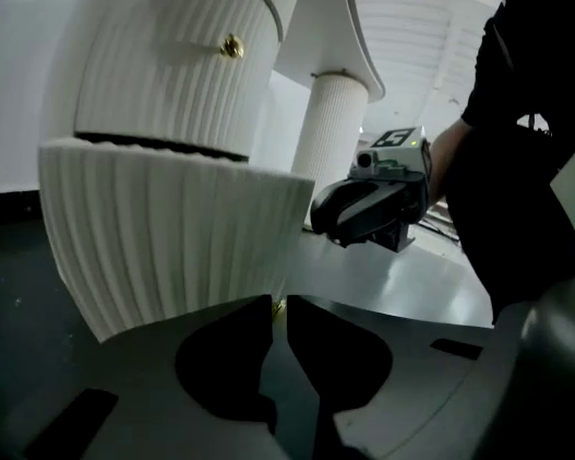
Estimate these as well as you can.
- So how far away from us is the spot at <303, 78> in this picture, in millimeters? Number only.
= 634
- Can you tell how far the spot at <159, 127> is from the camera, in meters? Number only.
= 0.115
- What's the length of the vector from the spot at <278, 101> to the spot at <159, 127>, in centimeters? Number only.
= 97.1
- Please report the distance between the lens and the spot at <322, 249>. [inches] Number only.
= 23.2
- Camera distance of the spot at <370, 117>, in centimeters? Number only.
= 426.7
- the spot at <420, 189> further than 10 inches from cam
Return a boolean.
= False
